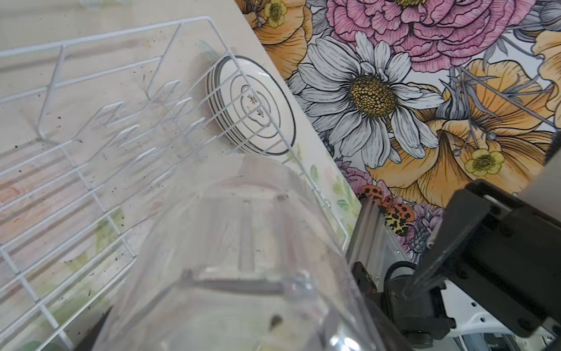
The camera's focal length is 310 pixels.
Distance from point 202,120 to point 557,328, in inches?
Approximately 16.0in.

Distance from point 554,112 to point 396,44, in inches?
Approximately 11.3in.

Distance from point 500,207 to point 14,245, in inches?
Approximately 14.7in.

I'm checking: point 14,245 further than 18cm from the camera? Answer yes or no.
Yes.

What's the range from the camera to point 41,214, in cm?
26.5cm or so.

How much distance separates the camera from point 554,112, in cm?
Estimated at 60.8cm.

